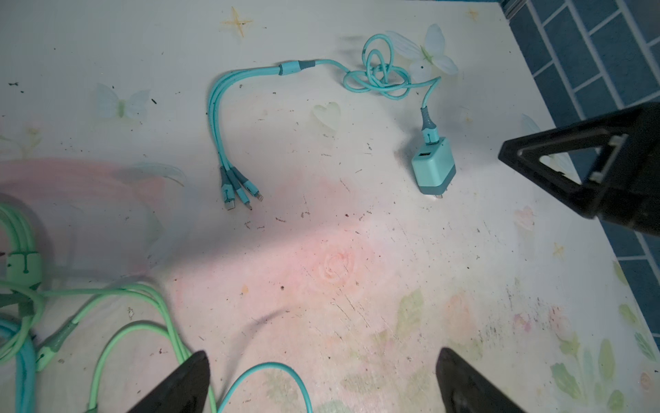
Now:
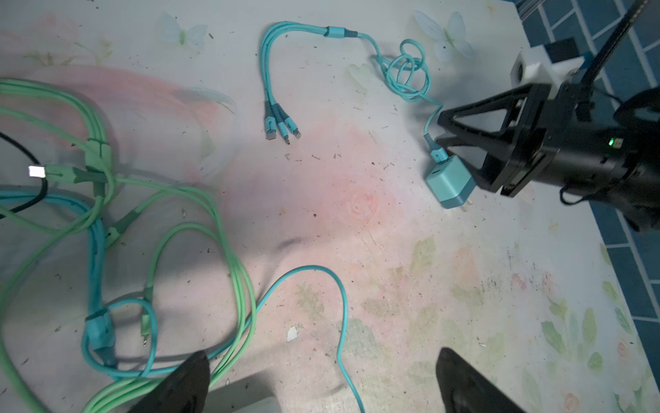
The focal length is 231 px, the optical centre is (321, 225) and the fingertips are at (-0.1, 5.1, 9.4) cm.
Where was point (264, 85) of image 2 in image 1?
[217, 148]
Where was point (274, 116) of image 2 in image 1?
[230, 183]
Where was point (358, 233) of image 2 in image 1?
[333, 300]
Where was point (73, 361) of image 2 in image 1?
out of view
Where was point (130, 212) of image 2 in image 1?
[67, 324]
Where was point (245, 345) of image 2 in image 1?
out of view
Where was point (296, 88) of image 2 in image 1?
[254, 144]
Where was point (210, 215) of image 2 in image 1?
[160, 311]
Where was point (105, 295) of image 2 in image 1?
out of view
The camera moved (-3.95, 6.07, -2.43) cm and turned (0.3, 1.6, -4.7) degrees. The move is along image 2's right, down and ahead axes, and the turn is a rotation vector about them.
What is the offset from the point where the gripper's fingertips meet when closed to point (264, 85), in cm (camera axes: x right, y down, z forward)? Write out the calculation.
Match in image 1: (217, 148)
Lens distortion: small, but non-square pixels can throw off triangulation
Estimated depth ≈ 24.4 cm
Right of the camera ≈ -6.0 cm
Down from the camera ≈ -13.8 cm
From the fingertips = (right, down, depth) − fingertips = (-6.0, -13.8, 24.4) − (-0.1, 5.1, 9.4) = (-5.9, -18.9, 15.0) cm
Between the fingers? no
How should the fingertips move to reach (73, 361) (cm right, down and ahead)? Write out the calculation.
Match in image 1: out of view, so can't triangulate
Estimated depth ≈ 16.0 cm
Right of the camera ≈ -17.3 cm
Down from the camera ≈ 8.7 cm
From the fingertips = (right, down, depth) − fingertips = (-17.3, 8.7, 16.0) − (-0.1, 5.1, 9.4) = (-17.2, 3.6, 6.6) cm
Between the fingers? no
